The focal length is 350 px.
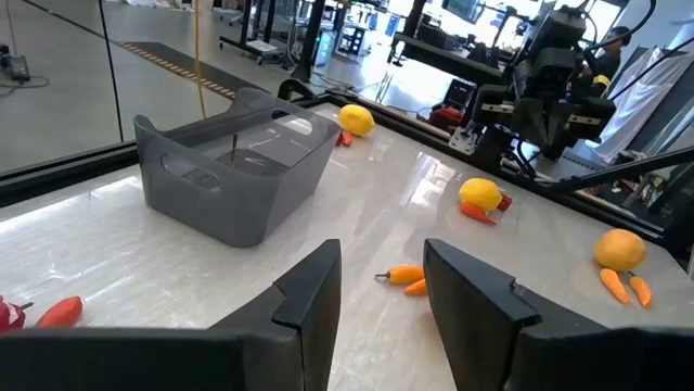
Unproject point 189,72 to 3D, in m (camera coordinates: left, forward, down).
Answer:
(1.529, 3.325, -1.205)

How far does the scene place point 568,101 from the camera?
501mm

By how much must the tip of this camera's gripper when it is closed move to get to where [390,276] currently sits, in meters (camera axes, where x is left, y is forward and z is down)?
(-0.029, 0.226, 0.055)

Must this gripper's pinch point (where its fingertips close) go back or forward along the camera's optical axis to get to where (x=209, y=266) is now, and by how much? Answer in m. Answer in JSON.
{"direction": "forward", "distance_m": 0.179}

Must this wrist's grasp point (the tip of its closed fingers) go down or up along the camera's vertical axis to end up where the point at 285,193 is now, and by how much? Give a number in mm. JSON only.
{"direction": "up", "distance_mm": 24}

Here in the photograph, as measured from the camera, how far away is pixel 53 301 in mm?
226

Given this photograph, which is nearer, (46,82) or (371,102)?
(371,102)

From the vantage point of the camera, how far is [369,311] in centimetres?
30.1

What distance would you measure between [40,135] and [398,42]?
195.1 cm

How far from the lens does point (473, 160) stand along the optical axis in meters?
0.720

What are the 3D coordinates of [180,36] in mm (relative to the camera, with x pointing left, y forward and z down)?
(2004, 4126, -1923)

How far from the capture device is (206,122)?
1.363ft

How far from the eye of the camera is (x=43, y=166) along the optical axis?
0.305 m

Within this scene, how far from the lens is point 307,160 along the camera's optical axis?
0.336 m

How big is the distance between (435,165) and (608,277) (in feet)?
1.015

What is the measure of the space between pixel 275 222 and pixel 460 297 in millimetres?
276

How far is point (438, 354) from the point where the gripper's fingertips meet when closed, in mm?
213

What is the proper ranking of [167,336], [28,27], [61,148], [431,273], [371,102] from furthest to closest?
[28,27], [61,148], [371,102], [431,273], [167,336]

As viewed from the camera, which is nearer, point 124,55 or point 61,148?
point 61,148

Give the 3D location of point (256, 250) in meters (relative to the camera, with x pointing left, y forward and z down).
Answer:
(0.085, 0.321, 0.047)

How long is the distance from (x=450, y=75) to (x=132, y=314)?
1320 millimetres

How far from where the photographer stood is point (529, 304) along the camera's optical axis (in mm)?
64

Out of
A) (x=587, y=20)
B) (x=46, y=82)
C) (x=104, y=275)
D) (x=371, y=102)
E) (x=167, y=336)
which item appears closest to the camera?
(x=167, y=336)

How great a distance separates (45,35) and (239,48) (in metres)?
2.036

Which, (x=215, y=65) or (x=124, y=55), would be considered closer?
(x=124, y=55)

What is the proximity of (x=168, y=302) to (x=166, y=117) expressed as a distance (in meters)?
2.581

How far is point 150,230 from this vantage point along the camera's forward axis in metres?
0.302
